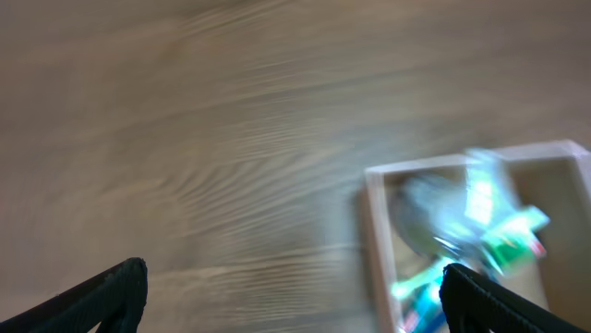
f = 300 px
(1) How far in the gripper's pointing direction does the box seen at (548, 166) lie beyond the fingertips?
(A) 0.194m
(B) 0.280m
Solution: (A) 0.194m
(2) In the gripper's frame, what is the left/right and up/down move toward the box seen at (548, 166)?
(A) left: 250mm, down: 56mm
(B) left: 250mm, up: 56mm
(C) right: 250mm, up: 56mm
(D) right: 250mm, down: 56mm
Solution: (D) right: 250mm, down: 56mm
